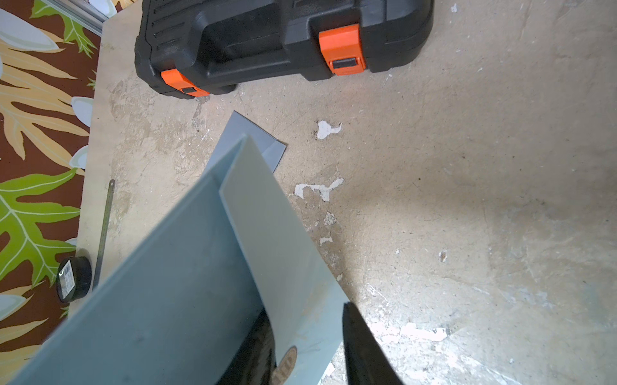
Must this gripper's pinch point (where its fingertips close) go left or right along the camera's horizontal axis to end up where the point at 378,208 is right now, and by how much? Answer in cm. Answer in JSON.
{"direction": "right", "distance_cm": 7.2}

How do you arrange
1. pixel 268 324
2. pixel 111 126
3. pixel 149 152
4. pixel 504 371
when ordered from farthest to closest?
pixel 111 126 > pixel 149 152 > pixel 504 371 > pixel 268 324

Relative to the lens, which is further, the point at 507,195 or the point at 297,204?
the point at 297,204

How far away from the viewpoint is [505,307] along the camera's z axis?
0.576ft

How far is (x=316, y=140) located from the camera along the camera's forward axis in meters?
0.259

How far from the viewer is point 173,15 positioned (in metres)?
0.268

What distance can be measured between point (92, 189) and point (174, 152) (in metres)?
0.258

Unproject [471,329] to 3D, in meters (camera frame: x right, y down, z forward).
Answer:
(0.140, 0.108, 0.183)

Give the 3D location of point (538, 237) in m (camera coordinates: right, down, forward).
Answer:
(0.184, 0.034, 0.172)

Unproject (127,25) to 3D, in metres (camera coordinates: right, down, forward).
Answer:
(-0.389, -0.337, 0.468)

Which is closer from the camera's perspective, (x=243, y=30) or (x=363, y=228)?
(x=363, y=228)

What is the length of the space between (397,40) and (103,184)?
56.6cm

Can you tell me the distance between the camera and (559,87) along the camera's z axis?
0.574 ft

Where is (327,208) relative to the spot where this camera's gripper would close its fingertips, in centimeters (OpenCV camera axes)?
(2.2, -3.4, 15.0)

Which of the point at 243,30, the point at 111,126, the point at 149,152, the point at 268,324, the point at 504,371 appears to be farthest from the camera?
the point at 111,126

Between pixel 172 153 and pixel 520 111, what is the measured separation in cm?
44.6

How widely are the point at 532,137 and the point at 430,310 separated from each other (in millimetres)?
161

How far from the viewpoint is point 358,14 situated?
0.175m

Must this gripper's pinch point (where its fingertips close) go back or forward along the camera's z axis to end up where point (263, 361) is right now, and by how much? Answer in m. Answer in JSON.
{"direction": "back", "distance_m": 0.024}

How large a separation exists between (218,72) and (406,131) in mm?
230

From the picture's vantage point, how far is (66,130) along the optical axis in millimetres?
490

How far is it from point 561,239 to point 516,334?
78 millimetres

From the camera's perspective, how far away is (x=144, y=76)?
0.297m

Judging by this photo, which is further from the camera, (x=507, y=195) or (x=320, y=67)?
(x=320, y=67)

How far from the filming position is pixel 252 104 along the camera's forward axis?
30.3 centimetres

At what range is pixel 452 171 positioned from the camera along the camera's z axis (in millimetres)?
198

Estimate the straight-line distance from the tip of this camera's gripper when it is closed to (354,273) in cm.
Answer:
14.2
